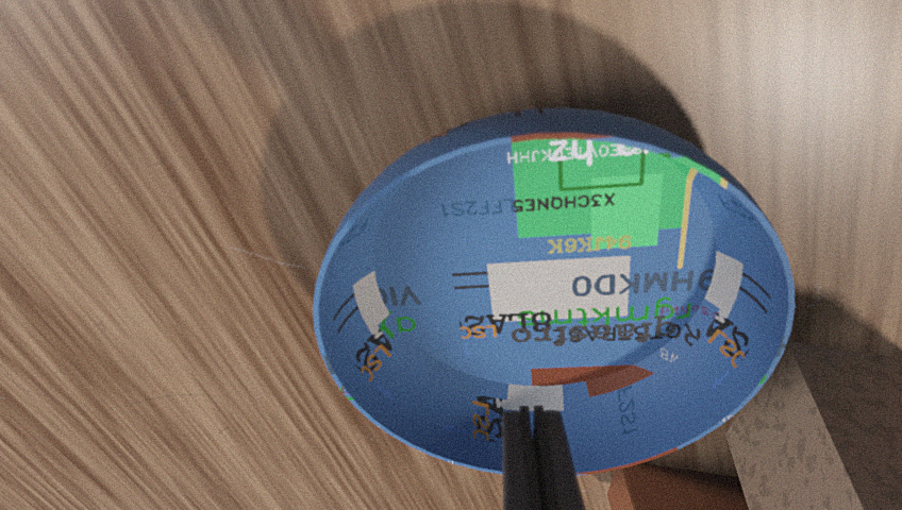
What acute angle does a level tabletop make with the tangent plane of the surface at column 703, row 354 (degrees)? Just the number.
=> 58
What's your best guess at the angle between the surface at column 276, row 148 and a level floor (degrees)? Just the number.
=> 0
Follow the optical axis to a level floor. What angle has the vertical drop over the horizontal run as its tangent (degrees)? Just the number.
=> 51
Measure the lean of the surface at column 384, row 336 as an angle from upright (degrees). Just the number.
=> 39
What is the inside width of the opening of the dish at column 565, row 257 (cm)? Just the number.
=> 11.0
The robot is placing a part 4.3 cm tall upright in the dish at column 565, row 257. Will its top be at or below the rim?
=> No.
